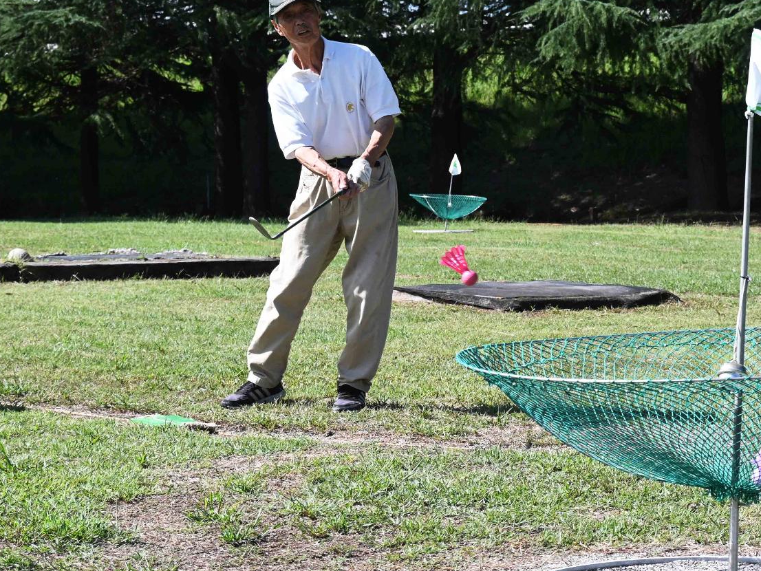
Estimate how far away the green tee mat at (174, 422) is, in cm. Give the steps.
Edges: (131, 418), (216, 427)
True size ≈ 37.9 cm
Size in pixels = √((216 − 131)² + (427 − 418)²) = 85 px
Focal length ≈ 1460 px
Distance from the camera = focal length × true size ÷ size in pixels = 1460 × 37.9 ÷ 85 = 651.0 cm
